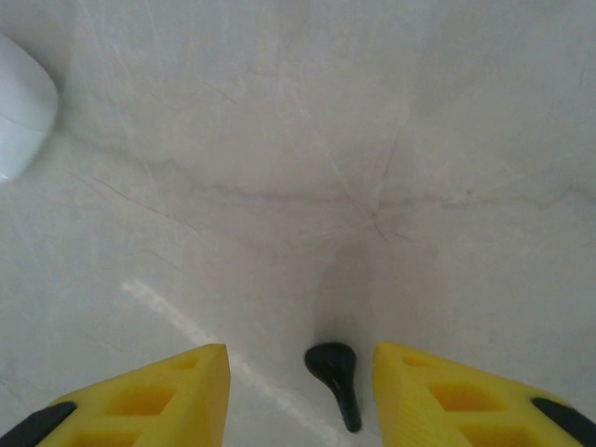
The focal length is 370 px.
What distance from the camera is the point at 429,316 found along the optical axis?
11.5cm

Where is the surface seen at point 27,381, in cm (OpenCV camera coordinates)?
(-10.8, 6.4, 14.7)

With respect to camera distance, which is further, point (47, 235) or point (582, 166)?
point (47, 235)

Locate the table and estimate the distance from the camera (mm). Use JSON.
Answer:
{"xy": [279, 140], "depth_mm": 116}

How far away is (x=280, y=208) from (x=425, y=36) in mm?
66

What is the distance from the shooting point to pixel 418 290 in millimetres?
114

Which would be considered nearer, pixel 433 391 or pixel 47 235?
pixel 433 391

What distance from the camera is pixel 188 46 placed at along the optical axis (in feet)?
0.39

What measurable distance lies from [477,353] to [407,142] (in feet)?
0.23

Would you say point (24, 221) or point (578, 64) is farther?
point (24, 221)

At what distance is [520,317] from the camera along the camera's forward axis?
110 mm

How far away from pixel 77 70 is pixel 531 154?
14.8cm

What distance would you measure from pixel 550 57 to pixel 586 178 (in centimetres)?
3.5

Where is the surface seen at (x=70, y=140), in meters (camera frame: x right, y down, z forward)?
(-0.080, -0.030, 0.130)

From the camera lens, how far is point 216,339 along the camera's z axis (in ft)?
0.42

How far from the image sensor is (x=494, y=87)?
10.3 cm

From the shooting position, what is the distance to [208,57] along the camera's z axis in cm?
11.7

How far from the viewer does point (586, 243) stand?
0.10 m
